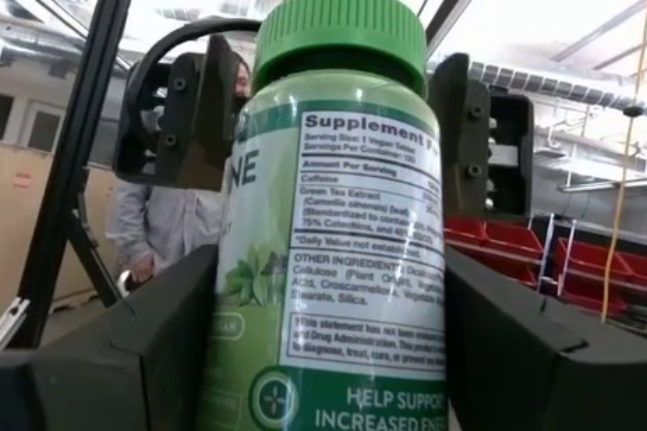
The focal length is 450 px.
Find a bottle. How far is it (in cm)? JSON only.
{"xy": [325, 359], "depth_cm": 6.9}
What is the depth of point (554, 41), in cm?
344.1
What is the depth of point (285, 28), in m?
0.100
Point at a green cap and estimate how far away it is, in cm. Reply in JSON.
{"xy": [340, 17], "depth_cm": 9.5}
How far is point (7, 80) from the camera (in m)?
4.328
